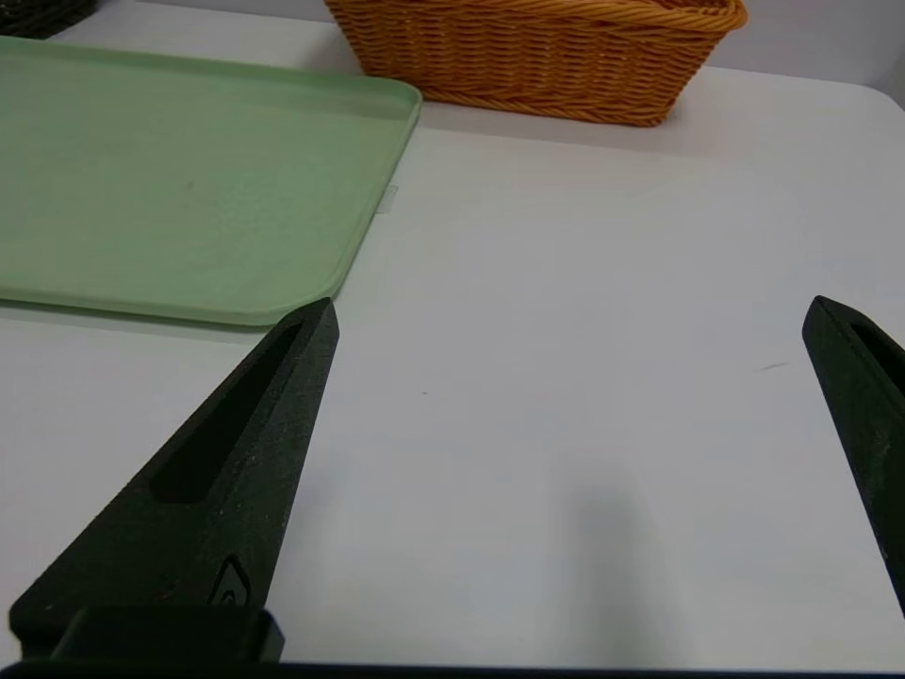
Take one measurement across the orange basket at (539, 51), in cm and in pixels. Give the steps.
True size: about 24.0 cm
Opposite edges: (359, 63), (703, 63)
Size in the image = 703 - 359 = 344 px
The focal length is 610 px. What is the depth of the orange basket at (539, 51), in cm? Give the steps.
Distance from the camera = focal length * true size / size in the image = 610 * 24.0 / 344 = 42.6 cm
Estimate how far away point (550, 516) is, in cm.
20.8
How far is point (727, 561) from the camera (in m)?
0.20
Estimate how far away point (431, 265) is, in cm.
30.5
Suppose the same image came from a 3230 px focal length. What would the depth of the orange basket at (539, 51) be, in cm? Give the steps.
Distance from the camera = focal length * true size / size in the image = 3230 * 24.0 / 344 = 225.3 cm
